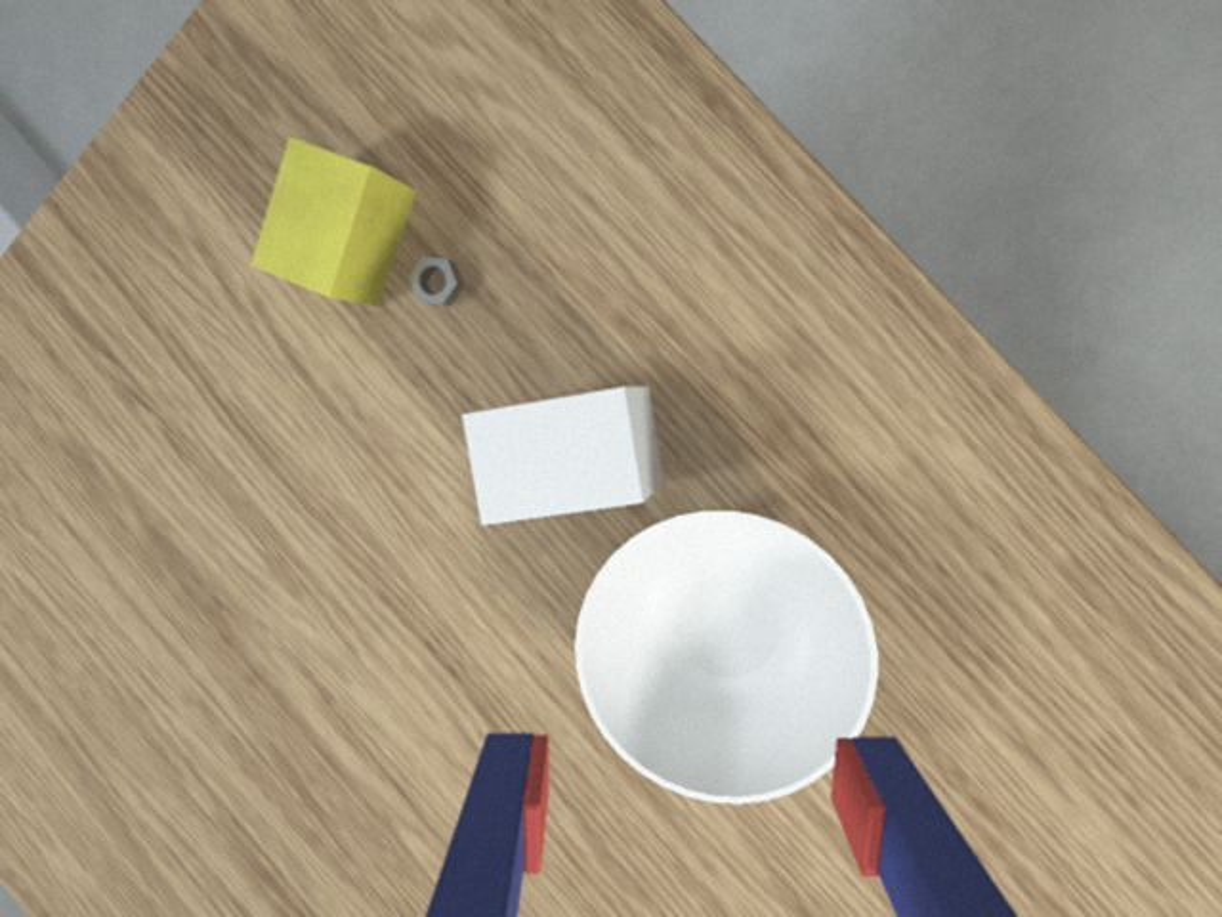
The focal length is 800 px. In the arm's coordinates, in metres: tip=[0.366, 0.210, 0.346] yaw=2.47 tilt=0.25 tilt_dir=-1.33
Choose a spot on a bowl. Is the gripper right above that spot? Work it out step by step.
Bowl: pixel (726, 656)
Going straight down, the gripper lands at: (741, 515)
Error right in the image ≈ -0.008 m
Error up in the image ≈ -0.091 m
Image right, in the arm's axes = (cos(yaw), sin(yaw)) = (cos(2.47), sin(2.47)) = (-0.783, 0.622)
Image up, in the arm's axes = (-sin(yaw), cos(yaw)) = (-0.622, -0.783)
Move = error right × image right + error up × image up = -0.008 × (-0.783, 0.622) + (-0.091) × (-0.622, -0.783) = (0.063, 0.066) m
Goal = tip + move = (0.366, 0.210) + (0.063, 0.066) = (0.429, 0.276) m
Distance to move = √(0.063² + 0.066²) = 0.091 m
Lined up (within 0.02 m)? 0.091 ≥ 0.02, so no
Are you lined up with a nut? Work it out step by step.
Nut: pixel (424, 276)
Going straight down, the gripper lands at: (741, 515)
Error right in the image ≈ -0.189 m
Error up in the image ≈ 0.123 m
Image right, in the arm's axes = (cos(yaw), sin(yaw)) = (cos(2.47), sin(2.47)) = (-0.783, 0.622)
Image up, in the arm's axes = (-sin(yaw), cos(yaw)) = (-0.622, -0.783)
Move = error right × image right + error up × image up = -0.189 × (-0.783, 0.622) + 0.123 × (-0.622, -0.783) = (0.071, -0.214) m
Goal = tip + move = (0.366, 0.210) + (0.071, -0.214) = (0.437, -0.004) m
Distance to move = √(0.071² + (-0.214)²) = 0.225 m
Lined up (within 0.02 m)? 0.225 ≥ 0.02, so no
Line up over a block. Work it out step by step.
Block: pixel (564, 455)
Going straight down, the gripper lands at: (741, 515)
Error right in the image ≈ -0.085 m
Error up in the image ≈ 0.028 m
Image right, in the arm's axes = (cos(yaw), sin(yaw)) = (cos(2.47), sin(2.47)) = (-0.783, 0.622)
Image up, in the arm's axes = (-sin(yaw), cos(yaw)) = (-0.622, -0.783)
Move = error right × image right + error up × image up = -0.085 × (-0.783, 0.622) + 0.028 × (-0.622, -0.783) = (0.049, -0.075) m
Goal = tip + move = (0.366, 0.210) + (0.049, -0.075) = (0.415, 0.135) m
Distance to move = √(0.049² + (-0.075)²) = 0.090 m
Lined up already (within 0.02 m)? 0.090 ≥ 0.02, so no
